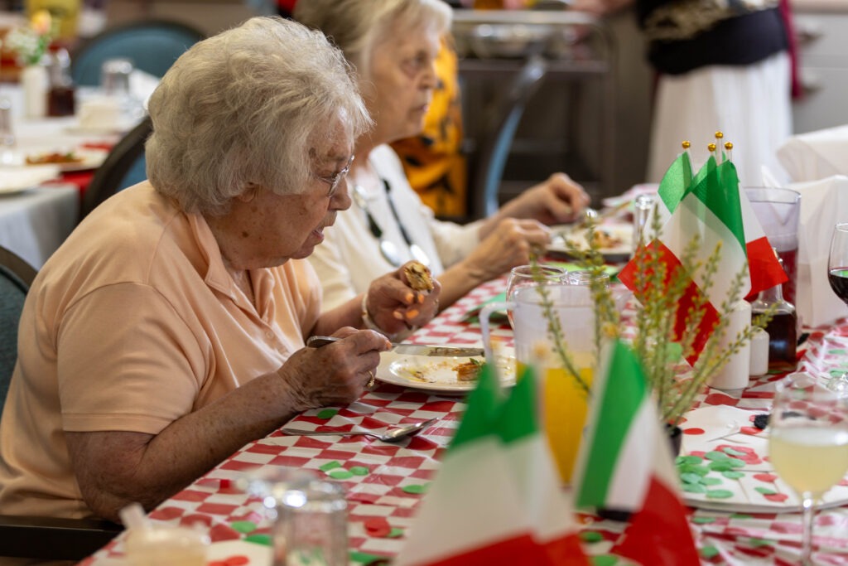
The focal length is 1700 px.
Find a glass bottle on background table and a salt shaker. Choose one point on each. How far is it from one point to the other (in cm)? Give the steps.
Glass bottle on background table: pixel (778, 327), depth ≈ 202.3 cm
Salt shaker: pixel (739, 358), depth ≈ 194.0 cm
Offset across the image ≈ 7.1 cm
Depth offset = 202.3 - 194.0 = 8.3 cm
Distance = √(offset across the image² + depth offset²) = √(7.1² + 8.3²) = 10.9 cm
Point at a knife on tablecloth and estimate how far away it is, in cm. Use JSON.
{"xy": [410, 348], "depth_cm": 211.6}
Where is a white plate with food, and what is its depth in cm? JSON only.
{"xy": [440, 372], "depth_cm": 204.8}
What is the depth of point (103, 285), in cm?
189.1
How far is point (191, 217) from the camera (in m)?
2.011
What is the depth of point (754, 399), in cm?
193.1
